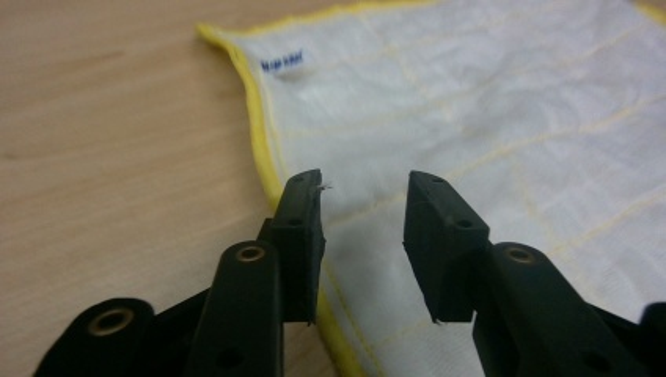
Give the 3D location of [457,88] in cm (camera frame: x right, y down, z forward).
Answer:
(6.7, -5.4, 18.3)

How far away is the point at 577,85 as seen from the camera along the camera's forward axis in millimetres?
189

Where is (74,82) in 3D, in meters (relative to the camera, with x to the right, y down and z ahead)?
(-0.131, -0.054, 0.171)

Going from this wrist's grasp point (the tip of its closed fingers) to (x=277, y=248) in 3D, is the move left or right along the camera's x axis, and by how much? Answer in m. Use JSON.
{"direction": "left", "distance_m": 0.022}

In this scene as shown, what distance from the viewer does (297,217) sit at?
0.080 m

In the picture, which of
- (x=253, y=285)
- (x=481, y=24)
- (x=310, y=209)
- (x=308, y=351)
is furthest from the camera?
(x=481, y=24)

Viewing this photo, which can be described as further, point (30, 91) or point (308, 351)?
point (30, 91)

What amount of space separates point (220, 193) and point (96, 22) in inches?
5.78

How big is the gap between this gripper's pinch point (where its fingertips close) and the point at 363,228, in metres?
0.024

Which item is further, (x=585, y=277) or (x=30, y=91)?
(x=30, y=91)

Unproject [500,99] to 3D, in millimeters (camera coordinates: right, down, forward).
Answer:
(89, -47, 180)

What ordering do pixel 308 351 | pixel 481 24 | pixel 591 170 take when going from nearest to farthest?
pixel 308 351 < pixel 591 170 < pixel 481 24

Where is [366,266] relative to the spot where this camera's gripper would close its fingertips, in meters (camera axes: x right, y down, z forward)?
(0.003, 0.022, 0.014)

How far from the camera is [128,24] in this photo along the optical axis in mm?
199

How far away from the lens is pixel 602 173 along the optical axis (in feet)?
0.513

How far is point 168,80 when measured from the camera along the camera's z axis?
6.88 inches

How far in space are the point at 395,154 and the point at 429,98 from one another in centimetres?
4.4

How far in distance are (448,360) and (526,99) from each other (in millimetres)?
141

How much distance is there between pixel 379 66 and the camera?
18.9 cm

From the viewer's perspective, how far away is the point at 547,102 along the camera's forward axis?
180mm

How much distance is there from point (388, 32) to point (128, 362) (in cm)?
20.8

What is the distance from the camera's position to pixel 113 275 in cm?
12.1

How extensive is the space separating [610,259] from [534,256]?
0.096 meters

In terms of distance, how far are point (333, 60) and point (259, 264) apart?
15.0 centimetres

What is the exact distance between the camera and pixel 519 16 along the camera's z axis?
22.3cm

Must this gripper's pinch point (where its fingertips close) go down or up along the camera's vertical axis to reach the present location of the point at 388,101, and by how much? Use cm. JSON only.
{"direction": "up", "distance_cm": 5.2}

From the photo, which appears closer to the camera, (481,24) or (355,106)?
(355,106)
